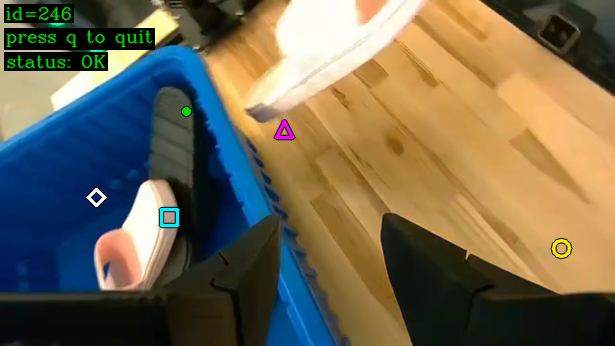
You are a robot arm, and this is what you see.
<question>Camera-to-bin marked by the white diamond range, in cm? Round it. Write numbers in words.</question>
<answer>forty-nine centimetres</answer>
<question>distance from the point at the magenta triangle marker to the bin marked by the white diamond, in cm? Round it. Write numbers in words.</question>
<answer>thirty-two centimetres</answer>
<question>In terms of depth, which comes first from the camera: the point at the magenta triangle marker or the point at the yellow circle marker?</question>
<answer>the point at the yellow circle marker</answer>
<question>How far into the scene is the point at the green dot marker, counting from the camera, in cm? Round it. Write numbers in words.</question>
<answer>thirty-five centimetres</answer>
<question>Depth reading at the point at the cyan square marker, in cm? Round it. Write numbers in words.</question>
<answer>thirty-seven centimetres</answer>
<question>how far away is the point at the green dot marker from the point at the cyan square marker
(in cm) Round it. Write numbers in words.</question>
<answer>thirteen centimetres</answer>
